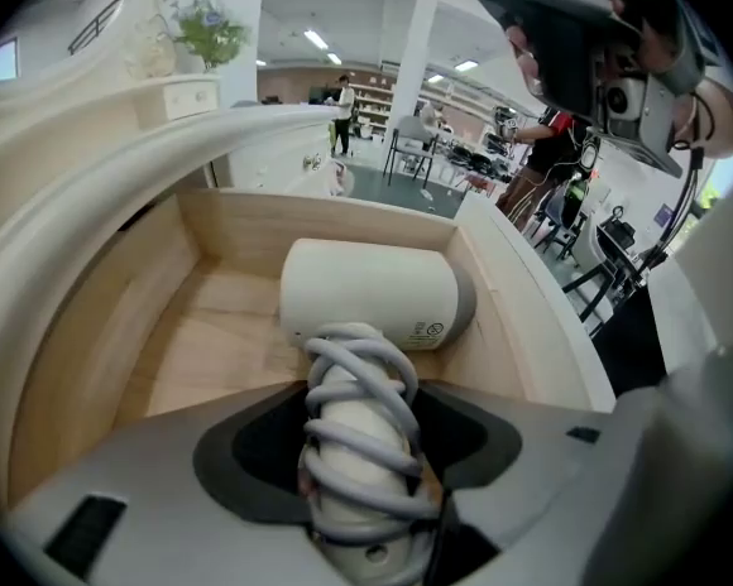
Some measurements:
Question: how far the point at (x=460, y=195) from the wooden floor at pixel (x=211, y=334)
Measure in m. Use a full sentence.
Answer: The real-world distance between the point at (x=460, y=195) and the wooden floor at pixel (x=211, y=334) is approximately 3.065m.

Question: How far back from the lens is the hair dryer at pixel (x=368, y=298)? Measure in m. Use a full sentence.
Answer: Looking through the camera, the hair dryer at pixel (x=368, y=298) is about 0.096m away.

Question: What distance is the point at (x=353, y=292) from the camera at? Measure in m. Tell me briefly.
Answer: The depth of the point at (x=353, y=292) is 0.096m.

